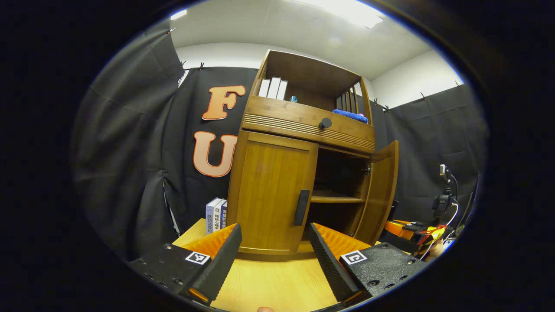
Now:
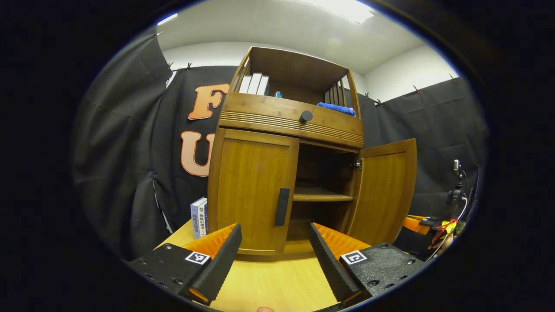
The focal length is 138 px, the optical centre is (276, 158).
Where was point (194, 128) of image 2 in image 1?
[207, 129]
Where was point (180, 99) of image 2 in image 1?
[193, 99]
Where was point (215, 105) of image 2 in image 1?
[230, 106]
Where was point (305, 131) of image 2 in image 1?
[324, 136]
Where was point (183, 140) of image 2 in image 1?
[196, 140]
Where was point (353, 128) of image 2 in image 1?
[366, 134]
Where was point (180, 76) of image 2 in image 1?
[193, 75]
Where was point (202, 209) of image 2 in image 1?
[218, 210]
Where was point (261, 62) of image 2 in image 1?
[278, 66]
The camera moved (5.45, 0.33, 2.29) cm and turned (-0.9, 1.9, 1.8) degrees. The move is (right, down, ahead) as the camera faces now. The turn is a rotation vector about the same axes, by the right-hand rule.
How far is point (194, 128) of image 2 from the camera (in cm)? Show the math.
Match in image 1: (207, 129)
Lens distortion: too large to triangulate
Depth by eye ≈ 77.1 cm
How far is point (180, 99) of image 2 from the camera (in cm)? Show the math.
Match in image 1: (193, 99)
Lens distortion: too large to triangulate
Depth by eye ≈ 74.5 cm
